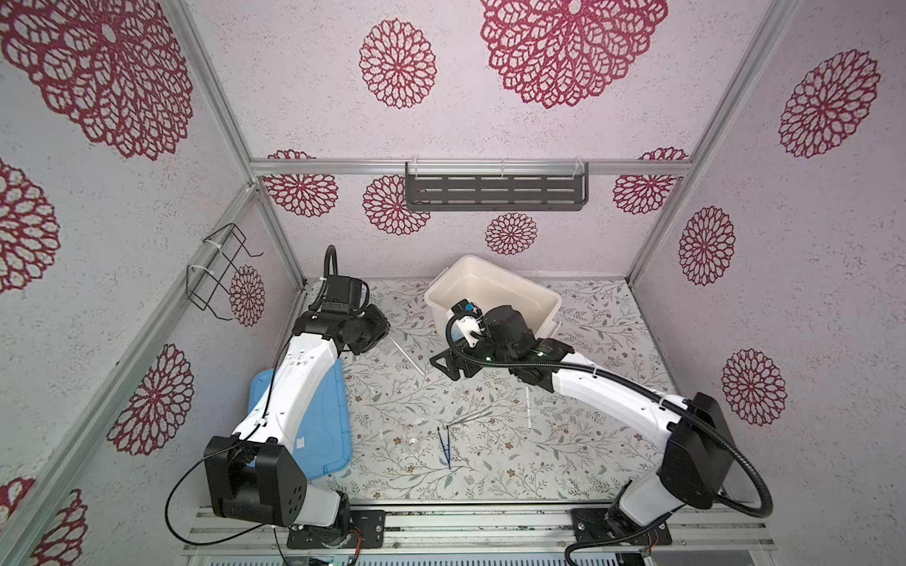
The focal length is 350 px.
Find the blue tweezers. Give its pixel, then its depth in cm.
(446, 446), 86.7 cm
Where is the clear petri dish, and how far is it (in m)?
(413, 442), 0.878 m
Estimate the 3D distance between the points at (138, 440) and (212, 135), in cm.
68.2
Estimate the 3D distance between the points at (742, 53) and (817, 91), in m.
0.200
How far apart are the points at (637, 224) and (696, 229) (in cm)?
17.6
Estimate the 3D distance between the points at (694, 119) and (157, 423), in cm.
137.1
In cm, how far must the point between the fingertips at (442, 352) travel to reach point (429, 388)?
22.9
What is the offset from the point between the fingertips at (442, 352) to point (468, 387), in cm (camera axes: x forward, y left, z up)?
18.8, -6.6, -11.8
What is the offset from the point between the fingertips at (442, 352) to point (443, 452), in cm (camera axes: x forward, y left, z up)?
7.3, 0.1, -25.2
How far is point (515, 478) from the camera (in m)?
0.826
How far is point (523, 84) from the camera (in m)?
0.812
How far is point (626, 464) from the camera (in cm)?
84.7
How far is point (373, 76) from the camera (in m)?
0.798
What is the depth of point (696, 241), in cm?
97.5
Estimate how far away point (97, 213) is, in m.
0.558
